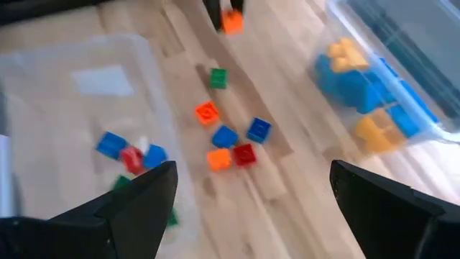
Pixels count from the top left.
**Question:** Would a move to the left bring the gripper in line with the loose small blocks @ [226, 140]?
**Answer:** Yes

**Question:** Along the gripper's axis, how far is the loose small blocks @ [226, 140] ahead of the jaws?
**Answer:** Still 24.7 centimetres.

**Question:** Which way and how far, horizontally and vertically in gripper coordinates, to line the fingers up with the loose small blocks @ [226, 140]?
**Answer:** Shift 2.2 centimetres left and 9.0 centimetres down.

